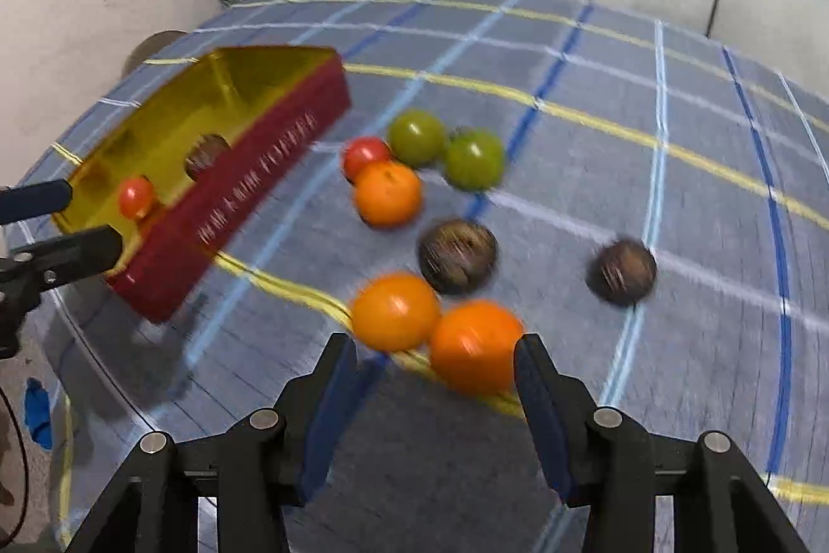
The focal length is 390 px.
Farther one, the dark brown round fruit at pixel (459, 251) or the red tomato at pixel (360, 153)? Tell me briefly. Probably the red tomato.
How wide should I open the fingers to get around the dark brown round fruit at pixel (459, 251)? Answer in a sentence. It measures about 1.5 inches.
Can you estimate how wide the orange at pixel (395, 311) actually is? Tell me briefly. roughly 1.5 inches
